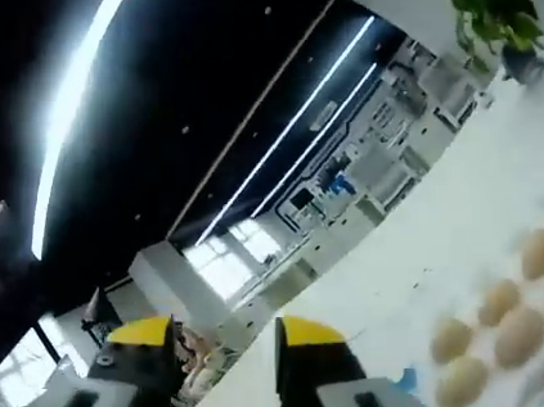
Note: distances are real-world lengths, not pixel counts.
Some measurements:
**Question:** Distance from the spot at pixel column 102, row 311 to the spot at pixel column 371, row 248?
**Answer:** 174.6 cm

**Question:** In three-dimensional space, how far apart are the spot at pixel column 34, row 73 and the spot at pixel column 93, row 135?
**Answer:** 88.0 cm

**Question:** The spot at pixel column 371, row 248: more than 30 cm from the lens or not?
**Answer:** yes

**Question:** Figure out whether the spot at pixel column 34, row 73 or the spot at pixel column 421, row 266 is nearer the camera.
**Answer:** the spot at pixel column 421, row 266

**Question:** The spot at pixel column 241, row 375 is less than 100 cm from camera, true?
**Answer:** yes

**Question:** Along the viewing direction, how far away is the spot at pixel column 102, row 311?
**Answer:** 150.5 cm

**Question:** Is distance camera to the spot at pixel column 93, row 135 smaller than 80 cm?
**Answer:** no

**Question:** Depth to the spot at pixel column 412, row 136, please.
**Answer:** 225.2 cm

